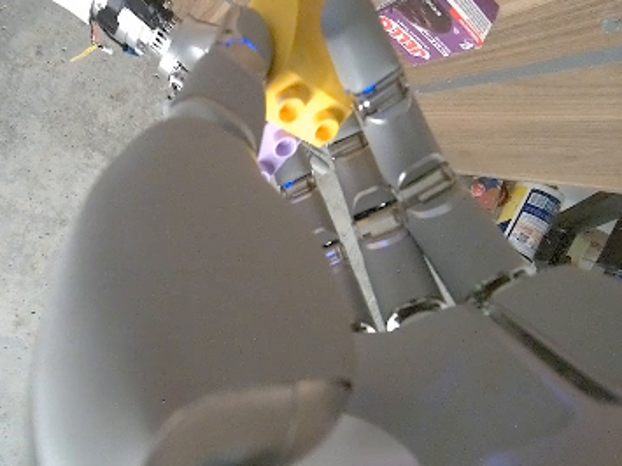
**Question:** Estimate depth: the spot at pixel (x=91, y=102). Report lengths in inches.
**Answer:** 28.1

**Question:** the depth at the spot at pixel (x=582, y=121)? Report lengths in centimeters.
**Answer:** 47.4

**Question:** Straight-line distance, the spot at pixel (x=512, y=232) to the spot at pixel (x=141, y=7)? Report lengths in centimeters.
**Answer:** 94.1

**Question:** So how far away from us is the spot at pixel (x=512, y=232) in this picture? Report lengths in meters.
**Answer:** 1.011

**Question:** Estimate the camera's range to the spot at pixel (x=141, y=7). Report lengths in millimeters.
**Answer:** 324

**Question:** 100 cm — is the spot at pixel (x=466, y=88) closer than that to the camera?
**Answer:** Yep

